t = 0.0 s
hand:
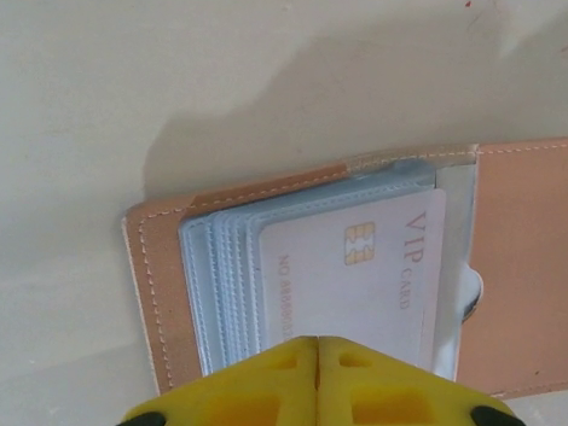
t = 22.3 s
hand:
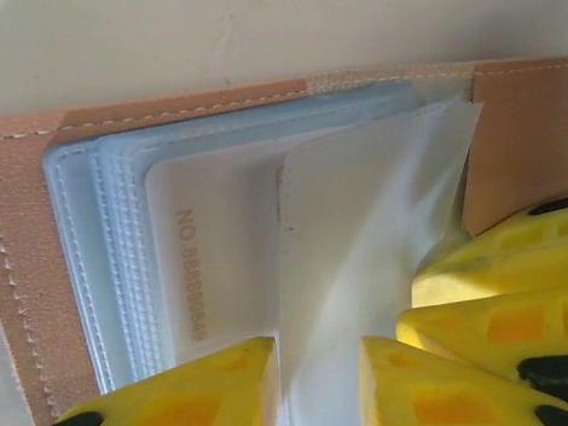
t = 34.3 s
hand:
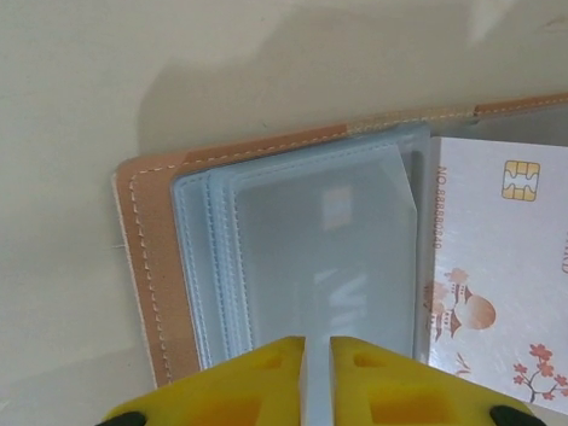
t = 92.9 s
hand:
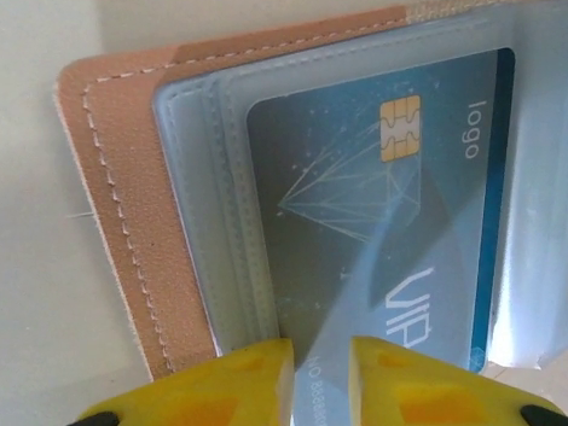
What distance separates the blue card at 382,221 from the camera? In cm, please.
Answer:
Around 9.1 cm.
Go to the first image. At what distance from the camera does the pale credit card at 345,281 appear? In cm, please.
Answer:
Around 12.3 cm.
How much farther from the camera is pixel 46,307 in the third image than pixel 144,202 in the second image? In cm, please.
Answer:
3.9 cm.
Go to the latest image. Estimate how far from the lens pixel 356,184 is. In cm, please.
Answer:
Around 8.5 cm.
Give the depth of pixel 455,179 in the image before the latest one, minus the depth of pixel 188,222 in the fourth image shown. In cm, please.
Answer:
5.7 cm.
